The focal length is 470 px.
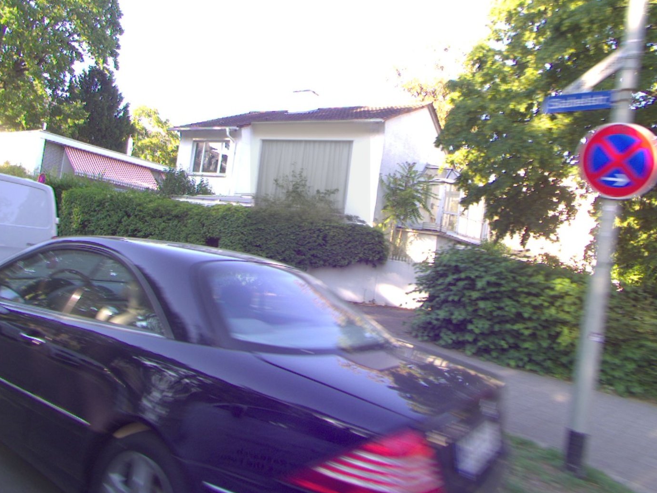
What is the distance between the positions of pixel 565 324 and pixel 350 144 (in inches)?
457

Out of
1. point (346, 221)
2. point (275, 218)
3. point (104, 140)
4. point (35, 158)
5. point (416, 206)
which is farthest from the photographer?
point (104, 140)

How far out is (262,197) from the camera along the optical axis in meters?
18.8

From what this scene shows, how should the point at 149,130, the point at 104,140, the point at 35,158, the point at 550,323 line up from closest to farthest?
the point at 550,323
the point at 35,158
the point at 104,140
the point at 149,130

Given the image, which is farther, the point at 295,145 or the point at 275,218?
the point at 295,145

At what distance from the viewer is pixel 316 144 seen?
62.5 feet

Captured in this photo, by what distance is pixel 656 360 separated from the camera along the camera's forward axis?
7.21 metres

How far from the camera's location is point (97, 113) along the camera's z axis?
43222mm

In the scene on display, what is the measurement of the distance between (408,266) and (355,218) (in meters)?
2.38

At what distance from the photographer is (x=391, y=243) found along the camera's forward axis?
54.3 feet

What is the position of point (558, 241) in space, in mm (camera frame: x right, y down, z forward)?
(4562, -93, 9309)

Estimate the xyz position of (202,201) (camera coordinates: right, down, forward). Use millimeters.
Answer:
(-4367, -1498, 16349)

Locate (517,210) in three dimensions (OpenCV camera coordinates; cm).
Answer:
(413, -76, 1024)

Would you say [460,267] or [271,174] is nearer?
[460,267]

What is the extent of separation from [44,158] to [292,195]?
2060cm

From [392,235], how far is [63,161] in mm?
24611

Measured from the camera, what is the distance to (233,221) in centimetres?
1338

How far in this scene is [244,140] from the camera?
66.0 feet

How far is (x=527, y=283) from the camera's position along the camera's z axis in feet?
28.4

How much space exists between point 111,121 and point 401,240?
36337mm

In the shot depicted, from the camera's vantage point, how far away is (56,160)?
3128 centimetres

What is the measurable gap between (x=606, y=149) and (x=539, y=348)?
5.21 m

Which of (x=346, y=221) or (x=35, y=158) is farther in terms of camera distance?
(x=35, y=158)
